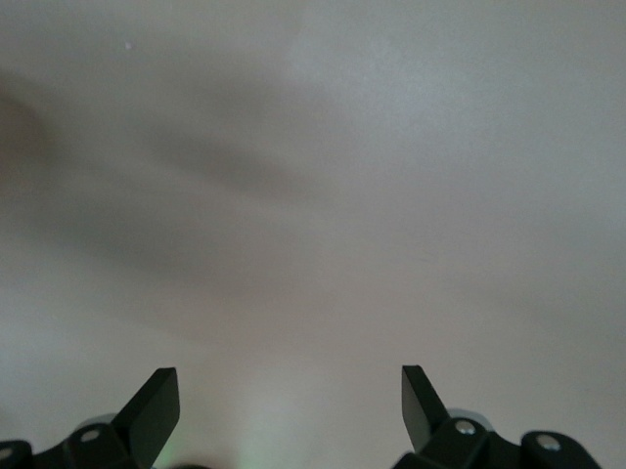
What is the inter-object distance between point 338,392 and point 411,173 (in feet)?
1.123

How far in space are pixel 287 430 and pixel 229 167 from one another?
42.4 centimetres

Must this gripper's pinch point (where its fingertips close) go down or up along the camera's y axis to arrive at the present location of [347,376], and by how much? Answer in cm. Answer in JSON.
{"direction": "down", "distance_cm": 14.7}

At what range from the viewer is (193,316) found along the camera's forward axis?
51.5 centimetres

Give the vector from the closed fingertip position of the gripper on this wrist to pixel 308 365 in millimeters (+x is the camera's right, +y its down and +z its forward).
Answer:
(1, 129, 384)

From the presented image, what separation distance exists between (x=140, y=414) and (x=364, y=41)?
1.270ft

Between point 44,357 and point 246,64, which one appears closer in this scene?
point 246,64

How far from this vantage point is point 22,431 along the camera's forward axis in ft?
1.960

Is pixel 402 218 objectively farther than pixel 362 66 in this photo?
Yes

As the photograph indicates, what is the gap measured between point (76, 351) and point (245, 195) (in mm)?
347

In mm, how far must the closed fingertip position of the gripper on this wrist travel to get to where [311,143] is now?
311

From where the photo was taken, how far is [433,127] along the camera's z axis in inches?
16.55

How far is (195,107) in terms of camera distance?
0.412 m

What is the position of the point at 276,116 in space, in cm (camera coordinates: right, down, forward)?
(-4.3, -13.1, 41.6)

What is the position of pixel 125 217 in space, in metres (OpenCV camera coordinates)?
(-0.232, -0.023, 0.461)

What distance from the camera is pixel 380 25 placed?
1.252ft

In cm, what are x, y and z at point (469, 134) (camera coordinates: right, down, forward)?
(17.2, -11.4, 42.3)

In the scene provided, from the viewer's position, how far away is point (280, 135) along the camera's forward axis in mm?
424

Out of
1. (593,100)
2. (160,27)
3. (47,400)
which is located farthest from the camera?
(47,400)

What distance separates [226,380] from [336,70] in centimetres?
44.8

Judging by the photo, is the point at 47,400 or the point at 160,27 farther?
the point at 47,400

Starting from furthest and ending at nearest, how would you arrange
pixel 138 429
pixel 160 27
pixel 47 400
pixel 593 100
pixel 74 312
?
pixel 47 400, pixel 74 312, pixel 593 100, pixel 160 27, pixel 138 429

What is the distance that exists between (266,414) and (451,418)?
536 mm

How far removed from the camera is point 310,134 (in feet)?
1.389

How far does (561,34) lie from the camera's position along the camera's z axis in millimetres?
384

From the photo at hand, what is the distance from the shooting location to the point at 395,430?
0.598 metres

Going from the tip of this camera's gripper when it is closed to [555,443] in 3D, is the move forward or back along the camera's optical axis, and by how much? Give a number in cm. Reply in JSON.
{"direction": "back", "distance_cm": 7.1}
